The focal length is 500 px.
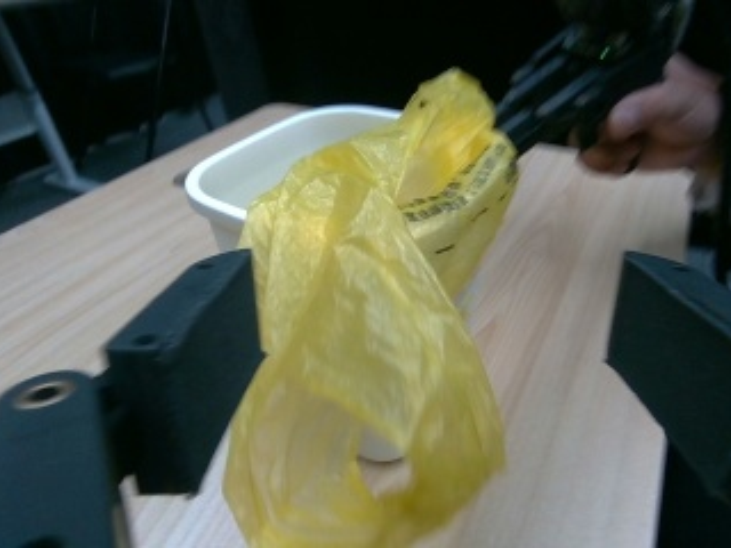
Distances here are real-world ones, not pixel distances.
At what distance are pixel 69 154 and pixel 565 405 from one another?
221.8 cm

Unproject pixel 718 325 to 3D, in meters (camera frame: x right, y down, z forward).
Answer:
(0.052, 0.008, 0.069)

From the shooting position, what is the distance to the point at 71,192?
1.94m

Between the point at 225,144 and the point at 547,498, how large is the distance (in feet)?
1.89

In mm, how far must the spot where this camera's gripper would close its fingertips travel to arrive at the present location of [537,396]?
225

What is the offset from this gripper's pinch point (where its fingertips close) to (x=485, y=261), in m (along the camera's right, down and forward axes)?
(0.088, -0.018, 0.312)

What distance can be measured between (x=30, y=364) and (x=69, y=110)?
2.04 metres

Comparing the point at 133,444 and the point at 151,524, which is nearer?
the point at 133,444

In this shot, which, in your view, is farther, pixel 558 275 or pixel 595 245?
pixel 595 245

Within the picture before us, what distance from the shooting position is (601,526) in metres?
0.24

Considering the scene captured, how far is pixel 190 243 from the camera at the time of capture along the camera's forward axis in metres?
0.48

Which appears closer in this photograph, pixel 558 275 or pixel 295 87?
pixel 558 275

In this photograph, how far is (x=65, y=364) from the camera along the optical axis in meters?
0.36

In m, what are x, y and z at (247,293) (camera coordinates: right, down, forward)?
(-0.022, 0.004, 0.094)

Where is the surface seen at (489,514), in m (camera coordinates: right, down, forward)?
(0.064, 0.123, 0.249)

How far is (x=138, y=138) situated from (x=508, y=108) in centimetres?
232.5

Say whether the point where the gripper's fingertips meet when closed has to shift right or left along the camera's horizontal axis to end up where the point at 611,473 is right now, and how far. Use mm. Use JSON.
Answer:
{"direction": "right", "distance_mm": 117}

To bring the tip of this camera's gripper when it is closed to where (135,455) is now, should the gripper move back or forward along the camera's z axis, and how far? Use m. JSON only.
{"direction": "back", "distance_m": 0.041}

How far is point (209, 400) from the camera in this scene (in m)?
0.08

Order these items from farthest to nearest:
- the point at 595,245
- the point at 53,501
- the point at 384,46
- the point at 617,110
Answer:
1. the point at 384,46
2. the point at 595,245
3. the point at 617,110
4. the point at 53,501

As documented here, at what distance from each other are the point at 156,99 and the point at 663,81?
6.620ft

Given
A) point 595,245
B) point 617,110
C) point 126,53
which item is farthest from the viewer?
point 126,53

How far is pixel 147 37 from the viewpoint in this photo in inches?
84.76

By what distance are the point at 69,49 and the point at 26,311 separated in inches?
78.18

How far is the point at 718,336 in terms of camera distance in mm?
69

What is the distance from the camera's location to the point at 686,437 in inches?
3.01

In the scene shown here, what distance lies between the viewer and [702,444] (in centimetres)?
7.3
